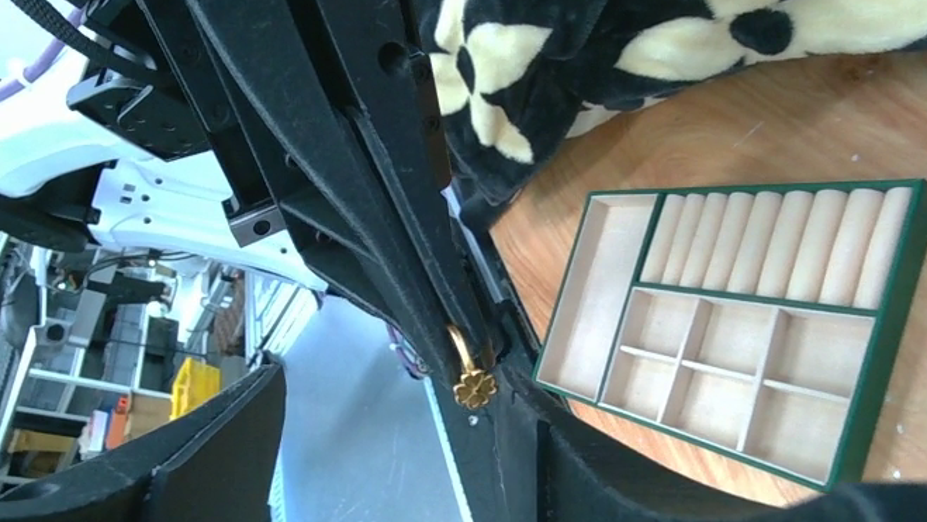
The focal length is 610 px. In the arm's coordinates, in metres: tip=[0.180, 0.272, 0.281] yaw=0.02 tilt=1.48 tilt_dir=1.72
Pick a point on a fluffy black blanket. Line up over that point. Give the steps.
Fluffy black blanket: at (563, 42)
Going straight down, the gripper lands at: (849, 516)
Gap right in the picture ≈ -0.015 m
Gap up in the picture ≈ 0.256 m
Picture right, in the arm's axes = (cos(yaw), sin(yaw)) = (cos(0.02), sin(0.02)) = (1.000, 0.020)
Picture up, in the arm's axes = (-sin(yaw), cos(yaw)) = (-0.020, 1.000)
Move = gap right * picture right + gap up * picture up = -0.015 * (1.000, 0.020) + 0.256 * (-0.020, 1.000) = (-0.020, 0.256) m
Target = tip + move = (0.180, 0.272) + (-0.020, 0.256) = (0.160, 0.528) m
Length of the move = sqrt((-0.020)^2 + 0.256^2) = 0.257 m
Lined up before moving (within 0.02 m)? 0.257 >= 0.02, so no
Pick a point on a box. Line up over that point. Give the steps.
Box: at (737, 294)
Going straight down, the gripper lands at: (849, 516)
Gap right in the picture ≈ -0.010 m
Gap up in the picture ≈ 0.121 m
Picture right, in the arm's axes = (cos(yaw), sin(yaw)) = (cos(0.02), sin(0.02)) = (1.000, 0.020)
Picture up, in the arm's axes = (-sin(yaw), cos(yaw)) = (-0.020, 1.000)
Move = gap right * picture right + gap up * picture up = -0.010 * (1.000, 0.020) + 0.121 * (-0.020, 1.000) = (-0.012, 0.121) m
Target = tip + move = (0.180, 0.272) + (-0.012, 0.121) = (0.168, 0.393) m
Length of the move = sqrt((-0.012)^2 + 0.121^2) = 0.122 m
Lined up before moving (within 0.02 m)? 0.122 >= 0.02, so no
